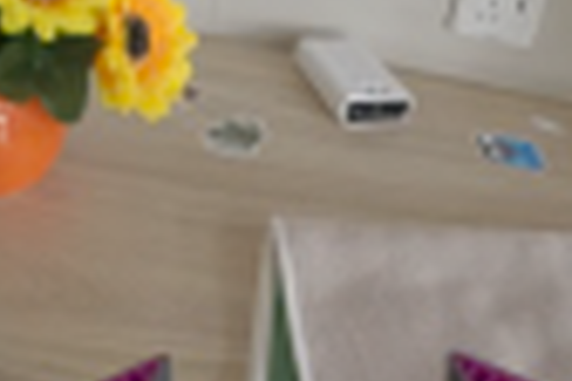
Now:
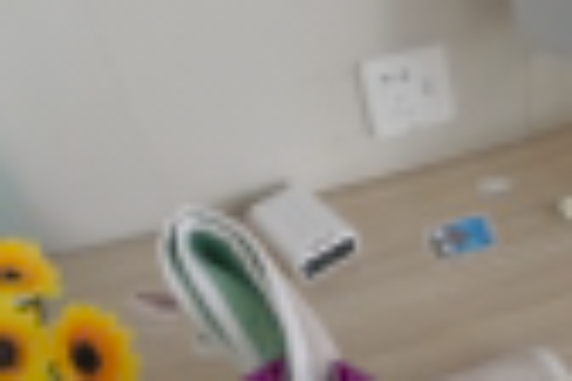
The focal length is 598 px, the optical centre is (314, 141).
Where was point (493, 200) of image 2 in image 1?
[544, 136]
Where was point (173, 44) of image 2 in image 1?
out of view
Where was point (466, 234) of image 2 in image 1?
[515, 150]
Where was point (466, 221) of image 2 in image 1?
[516, 140]
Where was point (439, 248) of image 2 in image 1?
[487, 150]
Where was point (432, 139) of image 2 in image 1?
[499, 60]
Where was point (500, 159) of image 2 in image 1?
[554, 110]
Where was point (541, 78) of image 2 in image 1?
out of view
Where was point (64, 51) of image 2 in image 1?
out of view
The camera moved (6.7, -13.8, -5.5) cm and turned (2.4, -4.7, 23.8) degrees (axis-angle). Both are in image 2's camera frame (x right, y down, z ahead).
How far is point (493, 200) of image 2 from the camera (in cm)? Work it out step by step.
In image 1: (544, 136)
Lens distortion: too large to triangulate
Depth ≈ 57.3 cm
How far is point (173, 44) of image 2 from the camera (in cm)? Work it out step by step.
In image 1: out of view, so can't triangulate
Depth ≈ 55.0 cm
